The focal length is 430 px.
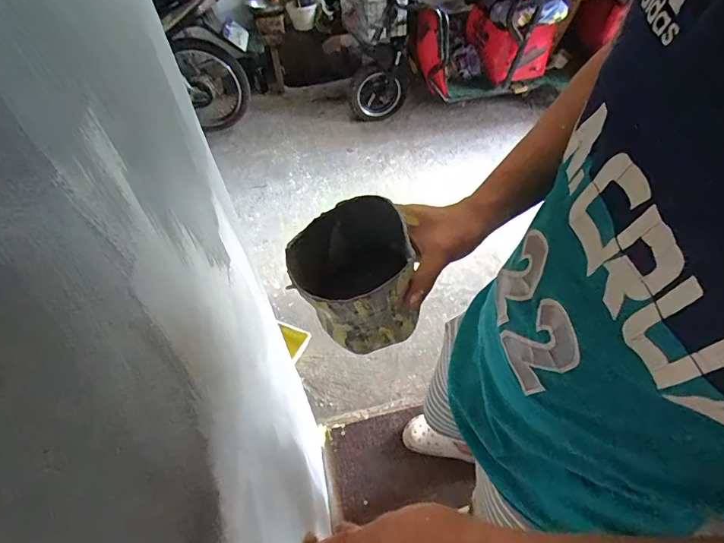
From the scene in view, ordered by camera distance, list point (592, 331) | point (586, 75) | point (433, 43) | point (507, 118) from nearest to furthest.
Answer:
point (592, 331)
point (586, 75)
point (433, 43)
point (507, 118)

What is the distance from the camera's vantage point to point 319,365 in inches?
65.42

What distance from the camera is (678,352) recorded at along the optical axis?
0.228 meters

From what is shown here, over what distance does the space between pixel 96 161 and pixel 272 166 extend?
2.300 metres

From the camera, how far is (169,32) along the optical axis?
2063mm

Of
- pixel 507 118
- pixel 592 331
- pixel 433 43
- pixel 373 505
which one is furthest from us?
pixel 507 118

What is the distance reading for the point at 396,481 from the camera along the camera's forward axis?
1.210 meters

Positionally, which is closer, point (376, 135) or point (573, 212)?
point (573, 212)

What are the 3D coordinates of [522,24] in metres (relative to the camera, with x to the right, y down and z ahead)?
(0.791, -1.220, 2.124)

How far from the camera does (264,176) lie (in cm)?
237.8

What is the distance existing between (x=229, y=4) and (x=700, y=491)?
8.434ft

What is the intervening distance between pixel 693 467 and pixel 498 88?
2467 mm

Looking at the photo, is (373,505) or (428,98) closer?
(373,505)

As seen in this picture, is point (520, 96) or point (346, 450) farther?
point (520, 96)

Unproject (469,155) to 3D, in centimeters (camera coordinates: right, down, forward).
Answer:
(61.0, -65.8, 242.6)

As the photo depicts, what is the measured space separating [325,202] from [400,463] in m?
1.476

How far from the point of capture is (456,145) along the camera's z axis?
2448mm

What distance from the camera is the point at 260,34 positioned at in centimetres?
254.5

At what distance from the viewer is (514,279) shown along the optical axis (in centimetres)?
35.5

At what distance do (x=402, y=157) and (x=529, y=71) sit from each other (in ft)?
2.734

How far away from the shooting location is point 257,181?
234.4 cm

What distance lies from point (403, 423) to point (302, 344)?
54.3 cm

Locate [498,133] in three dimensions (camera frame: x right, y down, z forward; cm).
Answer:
(77.1, -78.0, 242.0)
